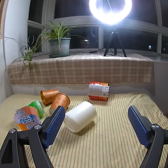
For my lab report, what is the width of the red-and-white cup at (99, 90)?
92 millimetres
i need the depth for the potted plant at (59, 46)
445 millimetres
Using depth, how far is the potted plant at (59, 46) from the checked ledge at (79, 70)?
159 millimetres
